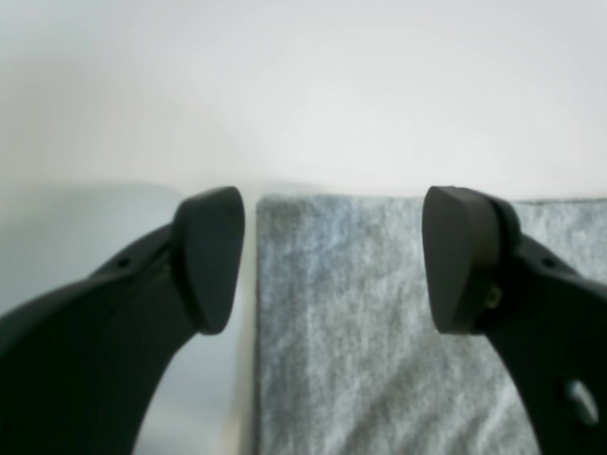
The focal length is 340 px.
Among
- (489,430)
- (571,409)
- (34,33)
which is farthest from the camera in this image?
(34,33)

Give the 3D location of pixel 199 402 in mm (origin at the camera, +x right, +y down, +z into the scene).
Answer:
(-39, 68, 136)

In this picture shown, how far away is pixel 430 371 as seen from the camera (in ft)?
0.443

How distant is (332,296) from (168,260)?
0.256 feet

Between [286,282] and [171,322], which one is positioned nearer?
[171,322]

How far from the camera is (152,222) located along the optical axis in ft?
0.492

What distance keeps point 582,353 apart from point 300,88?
0.149 metres

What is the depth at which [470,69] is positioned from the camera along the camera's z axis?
16.9 cm

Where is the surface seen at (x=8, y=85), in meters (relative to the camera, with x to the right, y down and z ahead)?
(-0.127, -0.061, 0.162)

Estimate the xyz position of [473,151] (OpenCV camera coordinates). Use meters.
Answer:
(0.083, -0.037, 0.159)

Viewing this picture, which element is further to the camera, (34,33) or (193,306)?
(34,33)

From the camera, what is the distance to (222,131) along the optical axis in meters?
0.159

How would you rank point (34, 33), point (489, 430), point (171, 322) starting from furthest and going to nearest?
point (34, 33), point (489, 430), point (171, 322)

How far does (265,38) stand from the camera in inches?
6.69

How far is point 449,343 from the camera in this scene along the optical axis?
0.450 ft

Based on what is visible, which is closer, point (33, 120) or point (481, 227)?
point (481, 227)

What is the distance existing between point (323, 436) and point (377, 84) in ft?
0.518

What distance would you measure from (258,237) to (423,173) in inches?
3.21

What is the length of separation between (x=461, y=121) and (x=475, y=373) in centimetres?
11.7

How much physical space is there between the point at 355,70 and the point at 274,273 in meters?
0.106

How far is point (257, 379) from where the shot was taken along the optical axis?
13.7 cm

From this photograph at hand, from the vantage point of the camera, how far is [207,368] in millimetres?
139

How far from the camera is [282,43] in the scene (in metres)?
0.169
